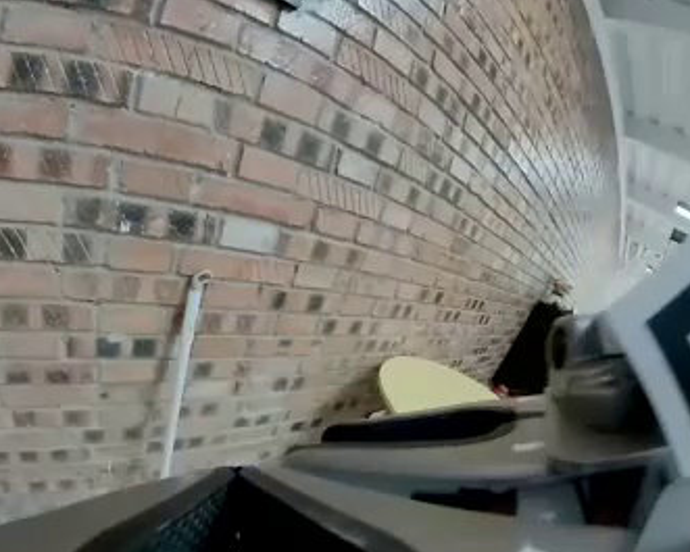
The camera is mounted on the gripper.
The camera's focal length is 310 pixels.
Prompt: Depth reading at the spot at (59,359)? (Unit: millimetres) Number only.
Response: 367

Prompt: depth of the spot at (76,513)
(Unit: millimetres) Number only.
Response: 44

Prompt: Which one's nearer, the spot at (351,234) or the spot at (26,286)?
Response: spot at (26,286)

